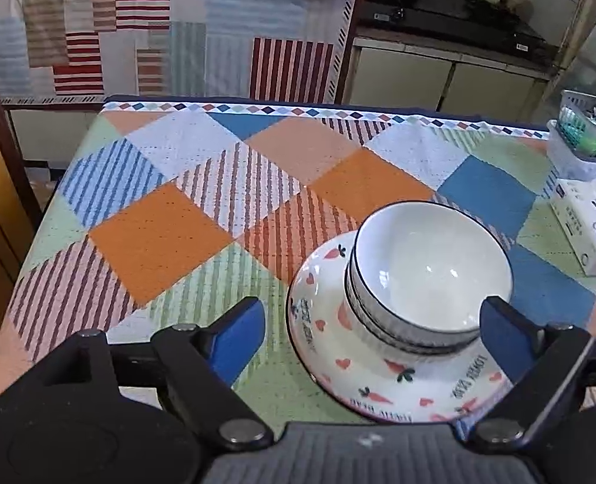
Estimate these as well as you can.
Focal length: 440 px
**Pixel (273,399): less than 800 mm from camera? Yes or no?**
yes

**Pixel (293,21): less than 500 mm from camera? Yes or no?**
no

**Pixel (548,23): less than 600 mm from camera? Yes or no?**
no

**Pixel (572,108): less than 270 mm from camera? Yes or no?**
no

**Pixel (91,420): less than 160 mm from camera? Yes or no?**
yes

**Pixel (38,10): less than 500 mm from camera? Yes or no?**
no

